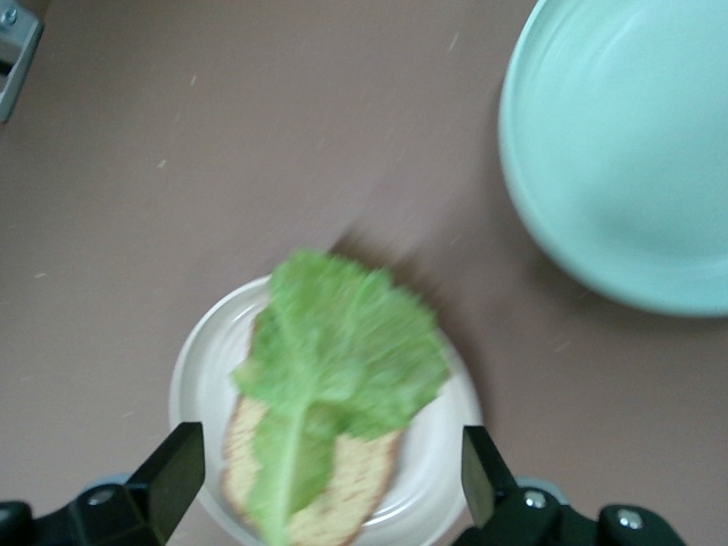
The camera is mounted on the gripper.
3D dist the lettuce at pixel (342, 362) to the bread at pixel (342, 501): 0.100m
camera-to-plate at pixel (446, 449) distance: 0.270m
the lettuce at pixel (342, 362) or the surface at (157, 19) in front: the lettuce at pixel (342, 362)
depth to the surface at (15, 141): 0.328m
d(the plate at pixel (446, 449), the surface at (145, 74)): 0.317m
